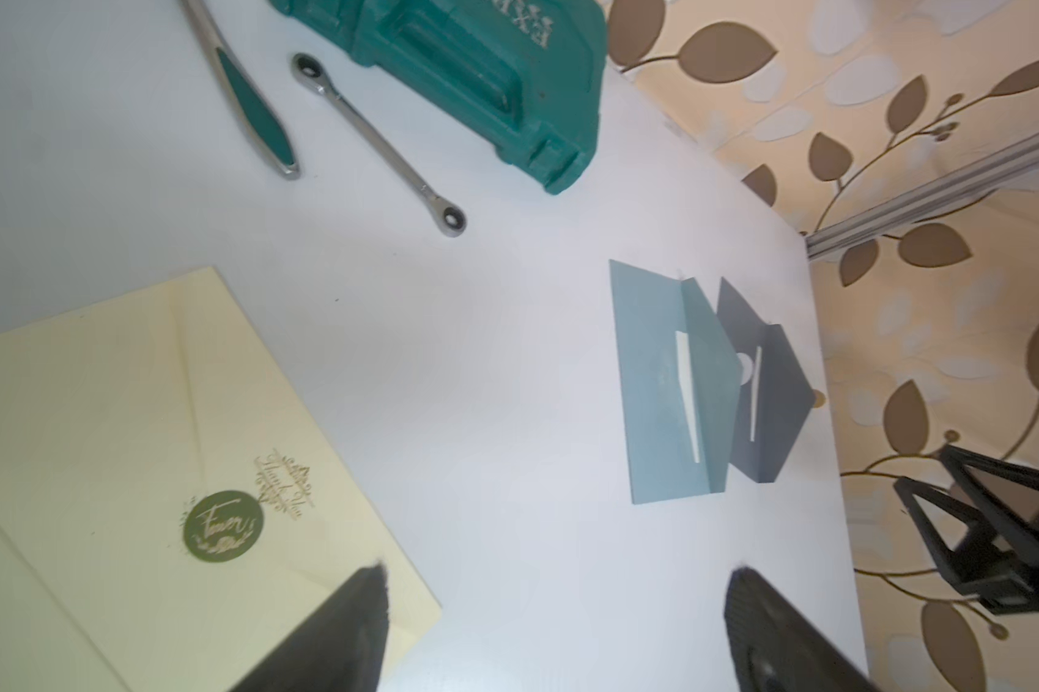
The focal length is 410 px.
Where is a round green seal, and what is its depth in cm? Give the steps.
Position in the image: (223, 526)
Endpoints: (208, 496), (238, 555)
Apparent span = √((238 - 208)² + (555 - 496)²) = 66 px
Physical span ≈ 3.0 cm
Distance from the camera = focal length × physical span / apparent span = 410 × 3.0 / 66 = 18.6 cm
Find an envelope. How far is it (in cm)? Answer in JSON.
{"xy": [166, 488], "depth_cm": 18.7}
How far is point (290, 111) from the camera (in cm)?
25.5
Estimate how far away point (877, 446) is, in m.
0.650
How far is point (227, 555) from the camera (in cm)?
19.3
